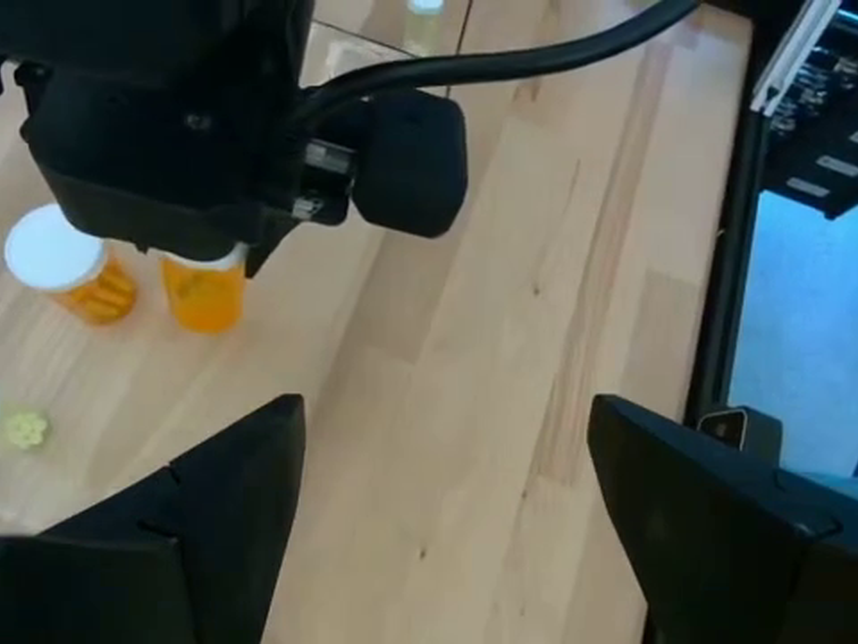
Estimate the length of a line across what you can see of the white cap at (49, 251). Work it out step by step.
Actual span ≈ 4.6 cm
Edge pixels: (14, 225), (87, 280)
Span in the image = √((87 - 14)² + (280 - 225)²) = 91 px
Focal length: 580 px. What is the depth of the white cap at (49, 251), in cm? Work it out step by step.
Depth = focal length × actual span / span in the image = 580 × 4.6 / 91 = 29.3 cm
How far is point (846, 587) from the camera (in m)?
0.052
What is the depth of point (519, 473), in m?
0.381
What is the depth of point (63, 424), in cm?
31.7
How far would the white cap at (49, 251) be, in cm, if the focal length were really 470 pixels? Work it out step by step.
Depth = focal length × actual span / span in the image = 470 × 4.6 / 91 = 23.8 cm
